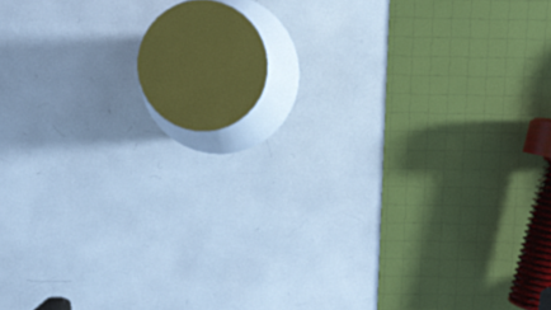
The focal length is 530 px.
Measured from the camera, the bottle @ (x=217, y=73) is 12.1cm away.
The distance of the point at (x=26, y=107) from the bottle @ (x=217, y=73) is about 18.3cm.
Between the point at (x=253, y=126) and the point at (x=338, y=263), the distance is 14.6cm.
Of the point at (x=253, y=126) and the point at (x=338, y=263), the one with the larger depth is the point at (x=338, y=263).
